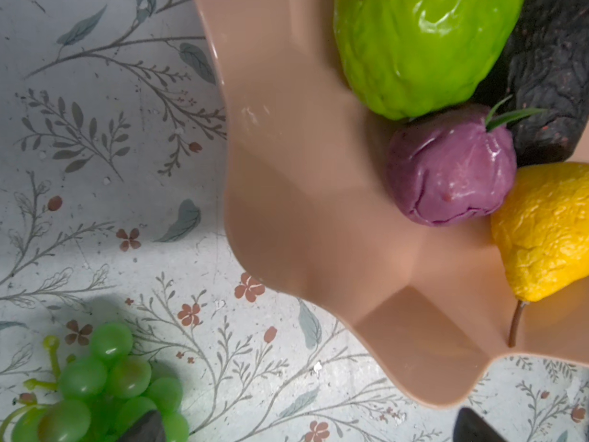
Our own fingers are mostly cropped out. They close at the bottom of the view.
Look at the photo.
In this wrist-cam shot, is the bumpy lime-green fruit seen at [426, 12] on the left or the right side of the fingers?
right

remaining end effector advance to the bumpy lime-green fruit seen at [426, 12], in metres? Digits only.
0.068

Teleop check — nudging the hand 0.03 meters forward, would it still be short of the salmon-pink fruit bowl seen at [413, 284]?
yes

aim check on the salmon-pink fruit bowl seen at [413, 284], tolerance 0.03 meters
no

